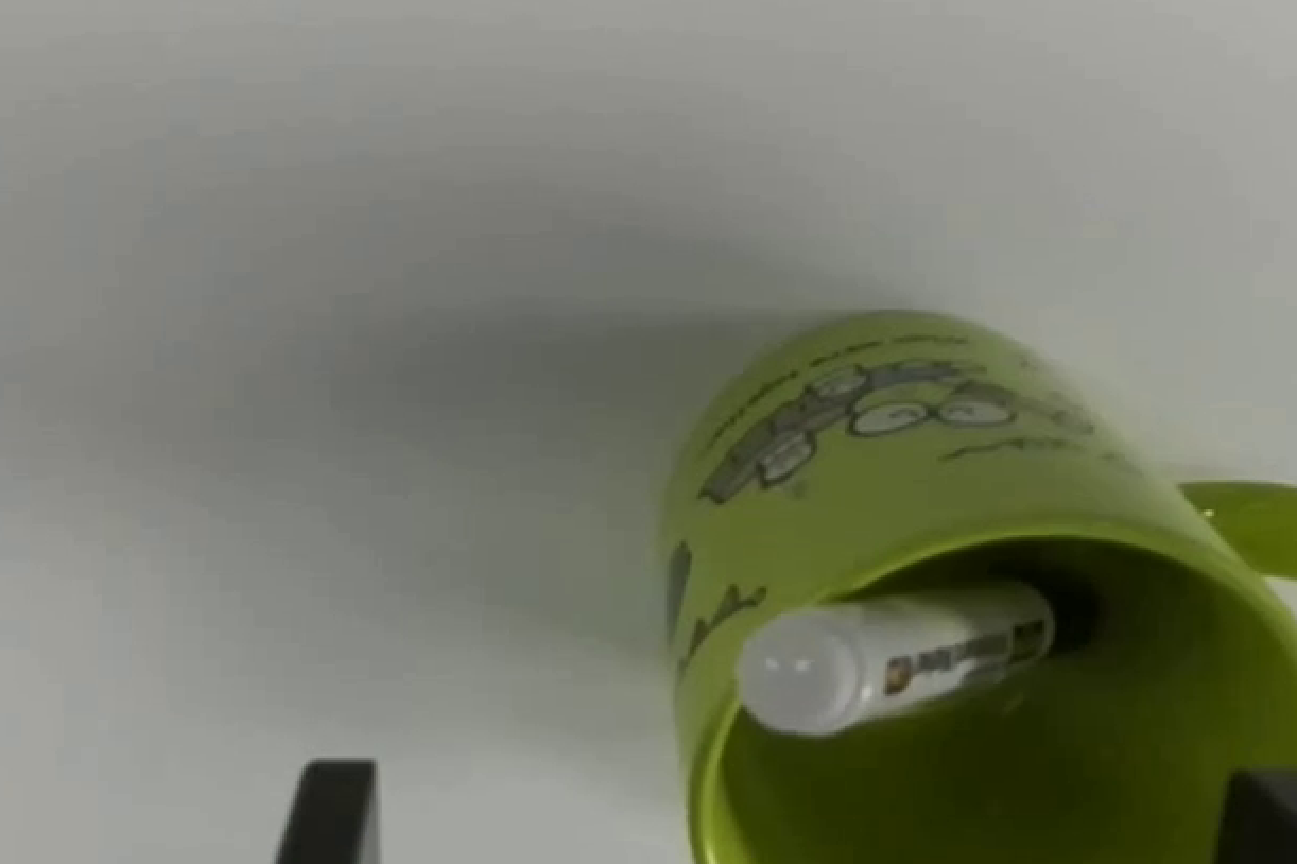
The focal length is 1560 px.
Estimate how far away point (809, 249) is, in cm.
27.0
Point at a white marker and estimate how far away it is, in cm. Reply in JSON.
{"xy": [909, 654], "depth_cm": 19.0}
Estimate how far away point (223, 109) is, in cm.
26.2
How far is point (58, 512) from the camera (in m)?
0.298
